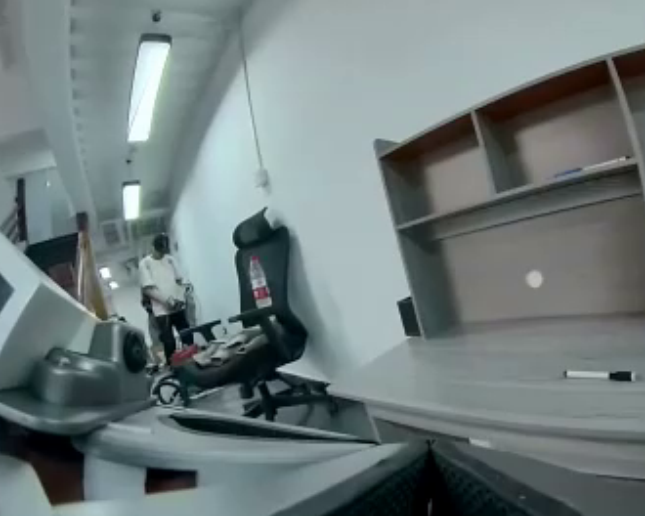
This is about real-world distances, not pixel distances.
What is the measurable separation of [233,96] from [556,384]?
241.5 cm

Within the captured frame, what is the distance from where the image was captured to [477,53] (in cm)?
67.7

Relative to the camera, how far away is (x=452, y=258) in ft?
2.710

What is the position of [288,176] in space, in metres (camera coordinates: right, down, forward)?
(-0.185, -0.417, 1.588)

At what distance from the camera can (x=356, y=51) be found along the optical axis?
1064mm

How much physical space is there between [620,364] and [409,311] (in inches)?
23.76

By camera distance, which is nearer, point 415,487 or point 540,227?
point 415,487

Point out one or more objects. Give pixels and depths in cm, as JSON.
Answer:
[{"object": "marker", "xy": [602, 376], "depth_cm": 27.9}]

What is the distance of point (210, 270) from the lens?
126.54 inches

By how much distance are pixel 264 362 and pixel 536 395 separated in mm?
1198

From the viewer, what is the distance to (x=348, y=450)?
0.097m

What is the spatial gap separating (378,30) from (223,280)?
2.408m

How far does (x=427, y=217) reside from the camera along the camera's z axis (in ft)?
2.398

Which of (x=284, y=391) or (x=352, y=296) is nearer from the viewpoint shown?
(x=352, y=296)

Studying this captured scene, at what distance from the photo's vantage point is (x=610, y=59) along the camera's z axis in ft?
1.081

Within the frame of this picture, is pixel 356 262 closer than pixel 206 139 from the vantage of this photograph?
Yes

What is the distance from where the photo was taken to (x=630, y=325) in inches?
14.54

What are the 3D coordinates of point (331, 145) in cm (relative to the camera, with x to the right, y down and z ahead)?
(2.1, -47.4, 125.9)
